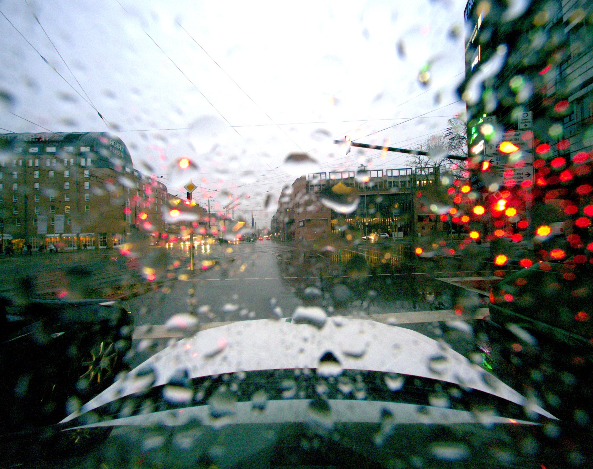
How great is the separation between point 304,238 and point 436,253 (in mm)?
51084

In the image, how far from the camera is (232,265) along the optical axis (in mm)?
11705

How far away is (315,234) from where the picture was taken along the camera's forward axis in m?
66.7

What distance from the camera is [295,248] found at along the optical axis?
28.4m

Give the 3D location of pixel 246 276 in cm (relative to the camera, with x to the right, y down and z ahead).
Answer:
(-198, 159, 818)

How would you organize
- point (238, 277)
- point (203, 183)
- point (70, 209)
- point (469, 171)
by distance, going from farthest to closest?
point (70, 209) > point (469, 171) > point (203, 183) > point (238, 277)

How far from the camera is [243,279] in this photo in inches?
303

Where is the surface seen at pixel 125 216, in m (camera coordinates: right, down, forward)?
(-46.14, -4.41, 58.36)

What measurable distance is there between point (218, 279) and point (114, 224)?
63.5 metres

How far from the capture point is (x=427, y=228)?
64.2m

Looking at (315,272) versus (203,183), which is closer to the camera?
(315,272)

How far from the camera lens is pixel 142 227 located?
67071mm

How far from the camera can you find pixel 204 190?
425 inches

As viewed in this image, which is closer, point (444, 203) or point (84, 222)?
point (444, 203)

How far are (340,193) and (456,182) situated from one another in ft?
177

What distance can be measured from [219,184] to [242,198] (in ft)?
4.23

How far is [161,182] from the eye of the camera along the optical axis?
33.0 feet

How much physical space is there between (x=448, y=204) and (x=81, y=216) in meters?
72.3

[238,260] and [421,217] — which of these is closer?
[238,260]

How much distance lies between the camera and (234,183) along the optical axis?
36.9 feet

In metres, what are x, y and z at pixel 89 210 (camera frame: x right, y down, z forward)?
(-50.01, -5.22, 52.45)

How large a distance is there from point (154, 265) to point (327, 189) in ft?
190

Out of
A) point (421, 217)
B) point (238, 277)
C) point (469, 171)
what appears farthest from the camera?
point (421, 217)
